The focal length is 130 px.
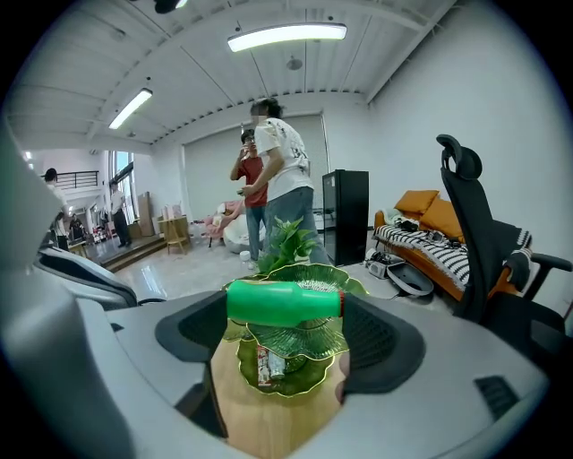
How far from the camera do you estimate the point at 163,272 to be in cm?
164.9

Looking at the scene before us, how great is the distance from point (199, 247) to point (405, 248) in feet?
11.369

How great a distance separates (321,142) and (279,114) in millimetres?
2035

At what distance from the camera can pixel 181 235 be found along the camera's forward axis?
244.5 cm

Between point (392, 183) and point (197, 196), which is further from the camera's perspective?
point (197, 196)

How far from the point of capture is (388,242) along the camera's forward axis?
1.417 m

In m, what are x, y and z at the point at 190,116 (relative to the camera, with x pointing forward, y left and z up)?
(2.159, 2.169, 2.498)

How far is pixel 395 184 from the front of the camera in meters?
1.886

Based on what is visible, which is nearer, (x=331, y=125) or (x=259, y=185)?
(x=259, y=185)

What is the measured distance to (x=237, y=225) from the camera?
8.064 ft

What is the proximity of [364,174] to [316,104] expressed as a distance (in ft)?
7.138

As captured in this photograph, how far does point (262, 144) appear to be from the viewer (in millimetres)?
758

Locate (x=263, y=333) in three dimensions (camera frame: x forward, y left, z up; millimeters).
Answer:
(130, 25, -121)

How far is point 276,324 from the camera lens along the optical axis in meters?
0.081

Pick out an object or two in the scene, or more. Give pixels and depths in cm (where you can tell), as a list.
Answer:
- bottle [283, 302]: 8.0 cm
- dish [315, 387]

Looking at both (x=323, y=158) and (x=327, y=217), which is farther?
(x=323, y=158)

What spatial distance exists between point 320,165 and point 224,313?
3.011 m

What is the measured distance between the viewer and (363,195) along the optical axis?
1312 mm
